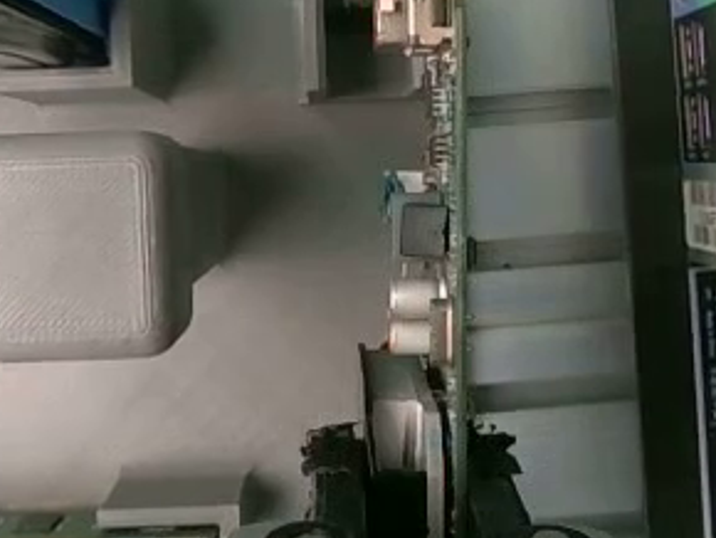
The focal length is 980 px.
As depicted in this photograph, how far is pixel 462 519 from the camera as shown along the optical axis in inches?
5.44

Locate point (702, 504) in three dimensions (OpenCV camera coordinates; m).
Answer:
(0.091, 0.062, 0.262)

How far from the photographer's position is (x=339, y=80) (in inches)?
9.84

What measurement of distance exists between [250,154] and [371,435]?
4.98 inches

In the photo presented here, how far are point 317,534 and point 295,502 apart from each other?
0.159m

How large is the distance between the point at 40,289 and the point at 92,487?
6.28 inches

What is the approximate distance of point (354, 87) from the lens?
0.826 ft

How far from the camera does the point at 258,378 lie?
0.873 feet

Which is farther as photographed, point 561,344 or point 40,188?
point 561,344

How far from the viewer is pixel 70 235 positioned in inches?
4.78

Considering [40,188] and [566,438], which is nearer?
[40,188]

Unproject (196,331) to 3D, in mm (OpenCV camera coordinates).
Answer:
(-44, 17, 265)

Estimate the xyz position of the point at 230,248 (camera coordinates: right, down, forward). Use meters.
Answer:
(-0.034, -0.006, 0.263)

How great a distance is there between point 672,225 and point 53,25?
16.0cm

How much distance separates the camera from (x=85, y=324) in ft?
0.403

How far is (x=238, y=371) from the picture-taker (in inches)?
10.47

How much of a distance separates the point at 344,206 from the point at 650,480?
109mm

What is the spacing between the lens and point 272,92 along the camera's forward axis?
259 mm

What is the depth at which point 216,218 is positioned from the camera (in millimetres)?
243

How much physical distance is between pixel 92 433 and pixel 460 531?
15.4 centimetres
